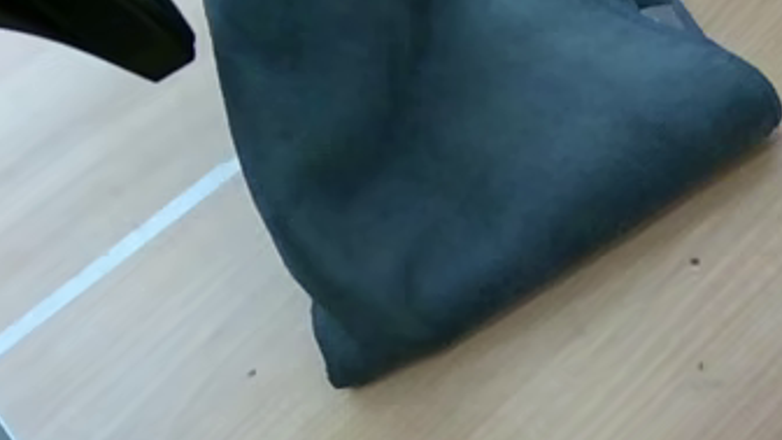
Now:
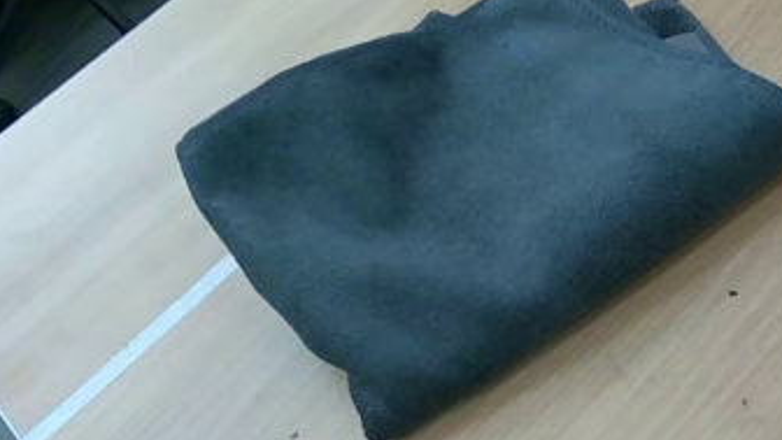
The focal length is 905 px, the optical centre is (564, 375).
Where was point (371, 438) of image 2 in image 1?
[334, 383]
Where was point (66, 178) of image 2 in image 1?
[18, 98]
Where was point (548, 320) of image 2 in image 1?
[515, 274]
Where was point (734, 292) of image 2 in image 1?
[696, 261]
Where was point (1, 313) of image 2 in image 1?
out of view
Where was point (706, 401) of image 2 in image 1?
[664, 363]
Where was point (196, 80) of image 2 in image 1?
hidden
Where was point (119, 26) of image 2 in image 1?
out of view
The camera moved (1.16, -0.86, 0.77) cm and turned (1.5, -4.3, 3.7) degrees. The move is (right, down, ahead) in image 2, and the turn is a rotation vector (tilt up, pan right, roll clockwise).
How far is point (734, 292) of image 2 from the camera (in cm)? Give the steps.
Same point in image 1: (696, 261)
Lens distortion: small
Corrected for the turn = (696, 261) rotated by (-1.5, 4.3, -3.7) degrees = (759, 273)
Parallax in x = 759 − 734 = 25 px
Pixels from centre = 759 − 564 = 195 px
Depth = (focal length × move right − pixels from centre × move ahead) ÷ parallax = (905 × 1.16 − 195 × 0.77) ÷ 25 = (1049.8 − 150.15) ÷ 25 = 899.65 ÷ 25 = 36.0 cm
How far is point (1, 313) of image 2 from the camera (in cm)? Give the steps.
Same point in image 1: out of view, so can't triangulate
Depth ≈ 45.5 cm
